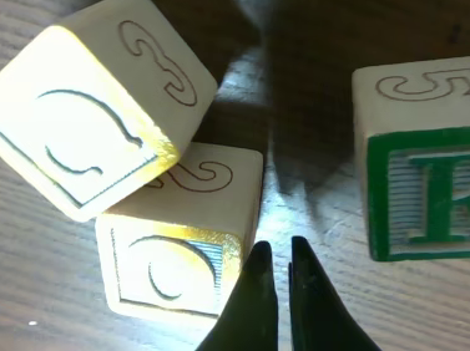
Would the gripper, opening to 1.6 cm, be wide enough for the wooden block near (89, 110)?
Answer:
Nope.
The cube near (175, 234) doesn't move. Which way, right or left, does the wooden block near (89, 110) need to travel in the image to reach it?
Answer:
Right.
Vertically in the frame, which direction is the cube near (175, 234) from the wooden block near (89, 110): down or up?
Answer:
Down.
